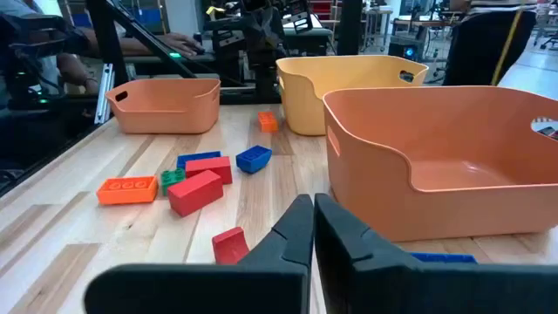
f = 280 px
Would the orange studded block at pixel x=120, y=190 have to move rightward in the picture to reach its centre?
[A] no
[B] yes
B
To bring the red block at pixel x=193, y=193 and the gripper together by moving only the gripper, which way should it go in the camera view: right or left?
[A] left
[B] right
A
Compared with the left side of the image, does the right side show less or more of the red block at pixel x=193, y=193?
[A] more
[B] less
B
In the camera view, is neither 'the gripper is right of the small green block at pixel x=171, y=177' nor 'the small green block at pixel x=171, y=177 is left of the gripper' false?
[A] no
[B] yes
B
